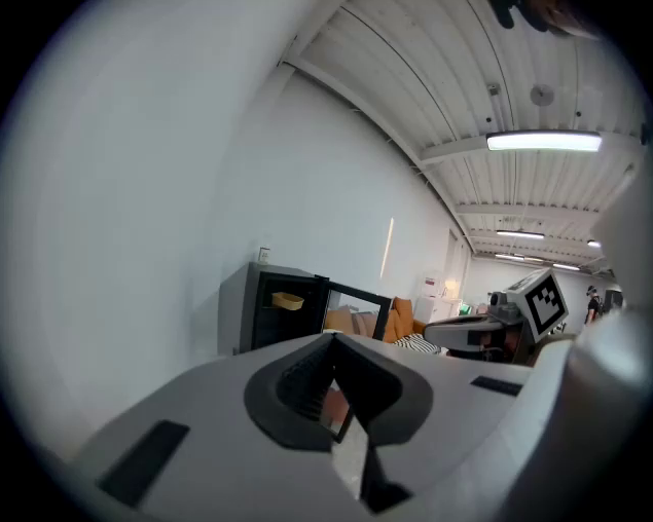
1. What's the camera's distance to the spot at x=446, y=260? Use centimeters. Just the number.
324
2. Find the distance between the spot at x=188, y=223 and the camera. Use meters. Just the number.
0.71
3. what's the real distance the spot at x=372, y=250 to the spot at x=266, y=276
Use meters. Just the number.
1.22
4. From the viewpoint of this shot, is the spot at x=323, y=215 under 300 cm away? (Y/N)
Y.
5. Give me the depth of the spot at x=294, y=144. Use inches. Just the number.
40
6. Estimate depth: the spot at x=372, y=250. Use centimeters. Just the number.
163
